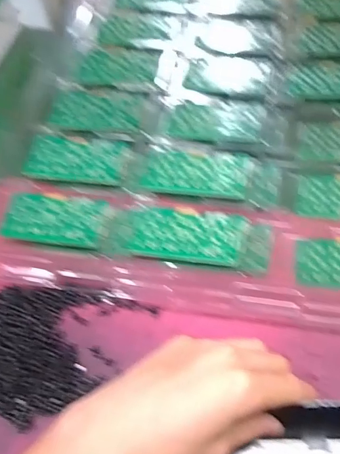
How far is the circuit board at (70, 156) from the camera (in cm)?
43.5
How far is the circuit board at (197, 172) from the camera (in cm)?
41.8
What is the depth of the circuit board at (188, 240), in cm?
38.4
